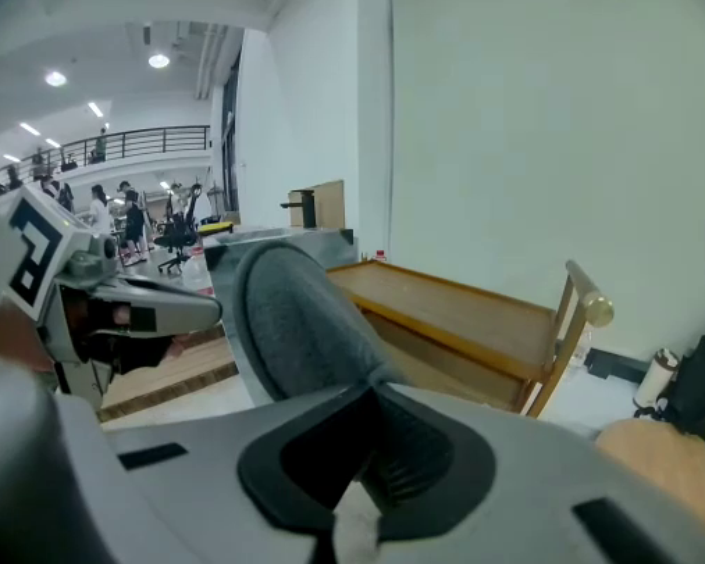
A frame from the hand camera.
How far does pixel (298, 177) sit from pixel (408, 103) in metres?
Answer:
about 0.729 m
Depth to pixel (408, 103), please. Give it in metres.
Answer:
about 0.686 m
What's the camera's distance to pixel (298, 177) in metres?
Answer:
about 1.156 m
Estimate depth: pixel (491, 347). Give it in metres.
Answer:
about 0.275 m
the camera and pixel (403, 239) less than 0.4 m apart?
Answer:
no
Checking: how far is pixel (310, 402) from my camera right now in metres?
Answer:
about 0.082 m
